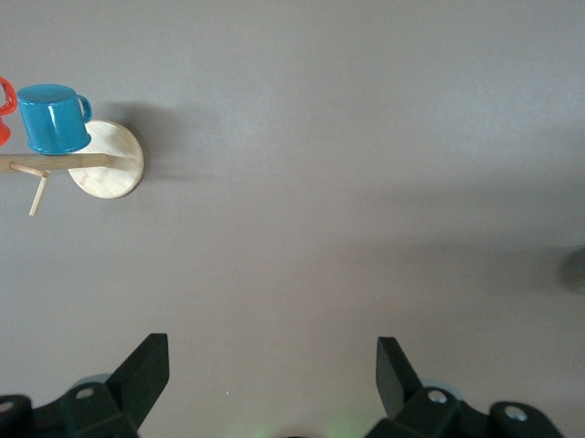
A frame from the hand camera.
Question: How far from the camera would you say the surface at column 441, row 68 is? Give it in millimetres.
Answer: 551mm

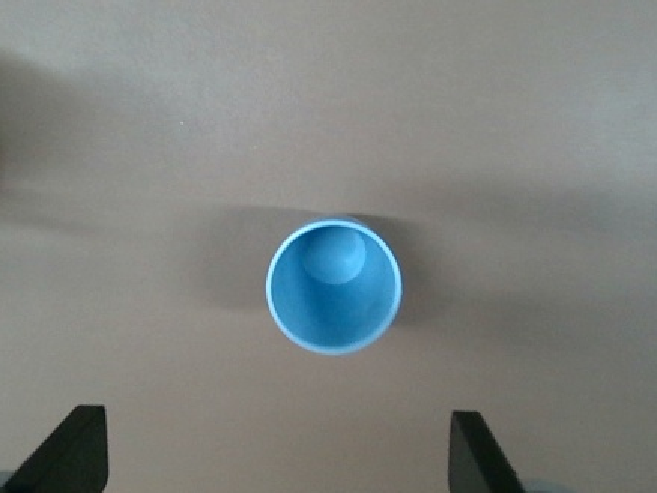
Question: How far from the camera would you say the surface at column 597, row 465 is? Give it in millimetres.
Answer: 474mm

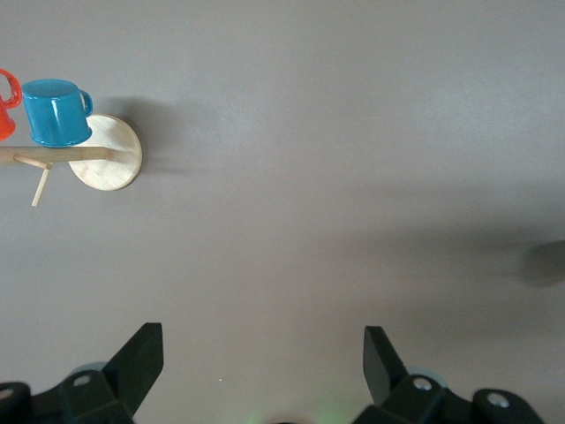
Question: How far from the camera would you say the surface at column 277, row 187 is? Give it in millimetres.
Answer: 602mm

